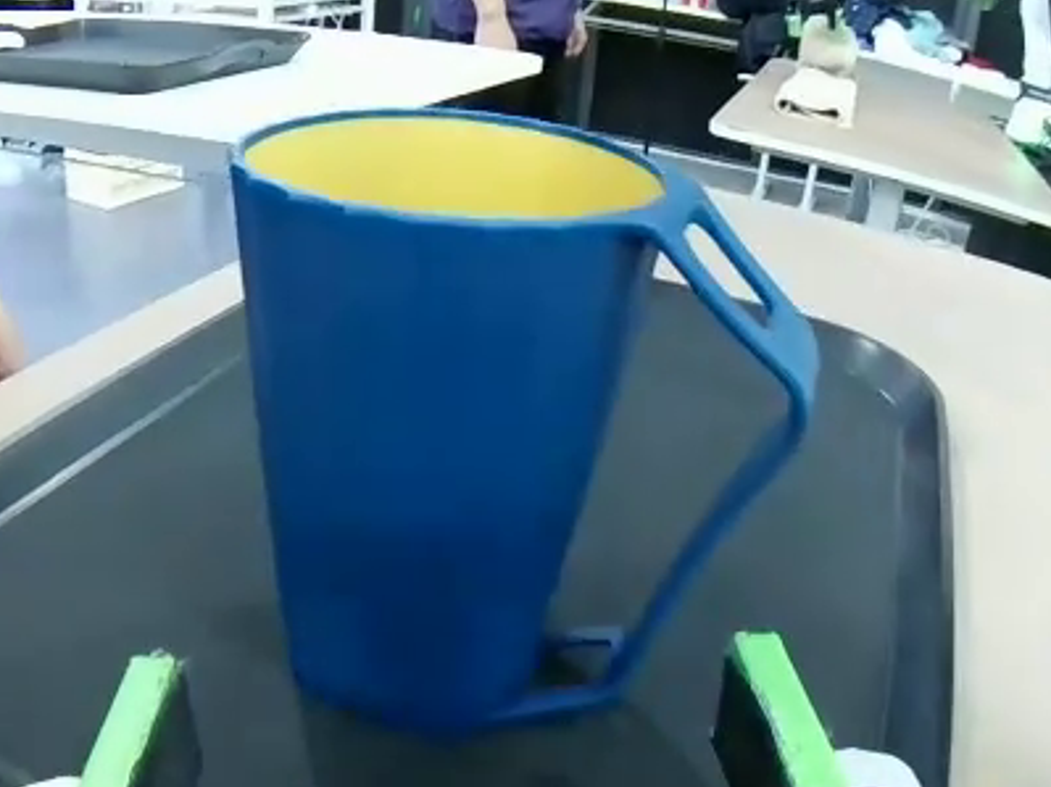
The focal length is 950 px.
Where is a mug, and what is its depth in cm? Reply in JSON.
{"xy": [446, 264], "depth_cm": 13.8}
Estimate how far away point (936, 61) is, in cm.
310.5
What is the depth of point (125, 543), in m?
0.250
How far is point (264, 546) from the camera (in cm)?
25.5
